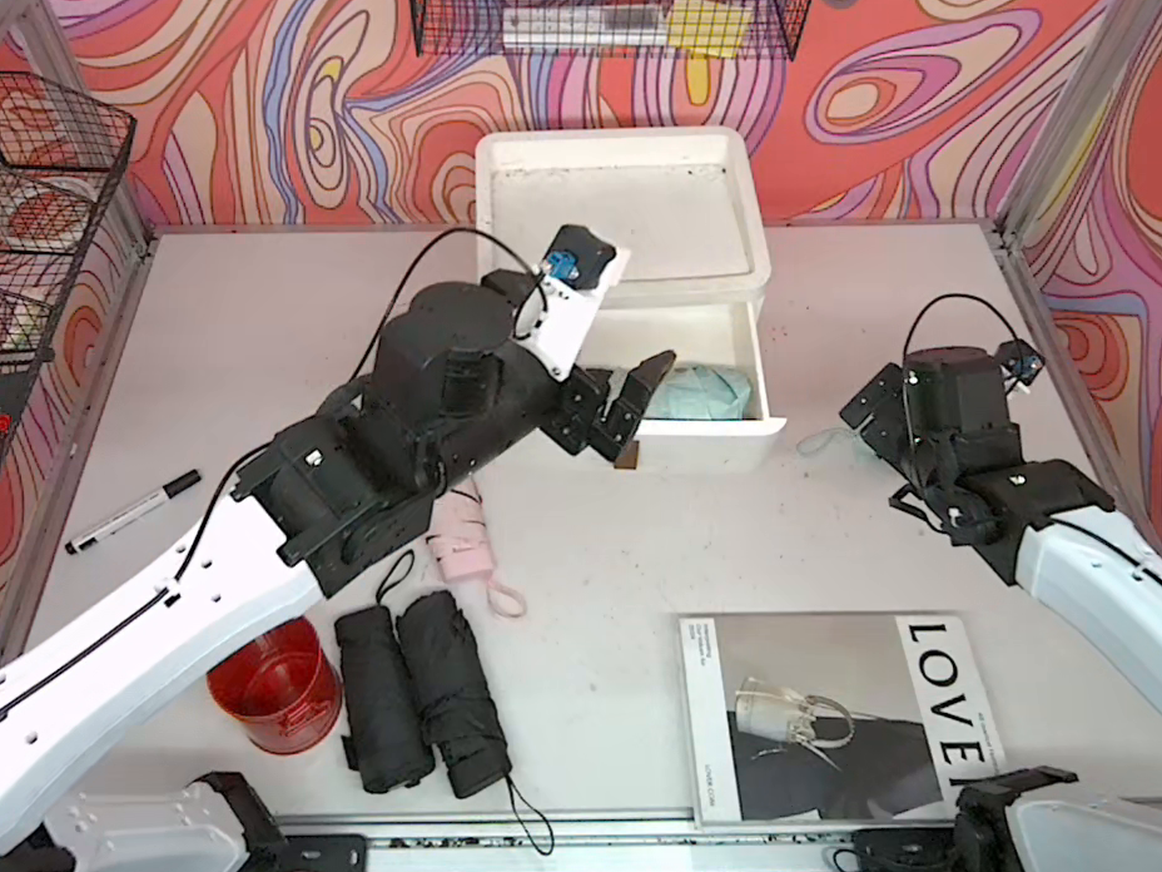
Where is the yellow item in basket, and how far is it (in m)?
(705, 25), 0.924 m
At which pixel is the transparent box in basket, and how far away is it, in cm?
(611, 25), 83.8 cm
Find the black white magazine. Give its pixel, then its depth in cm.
(785, 718), 79.6 cm
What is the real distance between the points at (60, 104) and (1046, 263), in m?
1.177
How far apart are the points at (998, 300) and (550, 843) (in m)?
0.840
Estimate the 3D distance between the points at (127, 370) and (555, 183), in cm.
56.5
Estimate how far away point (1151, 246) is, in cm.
99.2
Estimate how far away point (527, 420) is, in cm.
56.3
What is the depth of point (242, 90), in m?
1.107
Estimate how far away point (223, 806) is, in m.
0.652
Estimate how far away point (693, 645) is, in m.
0.835
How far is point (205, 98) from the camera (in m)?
1.115
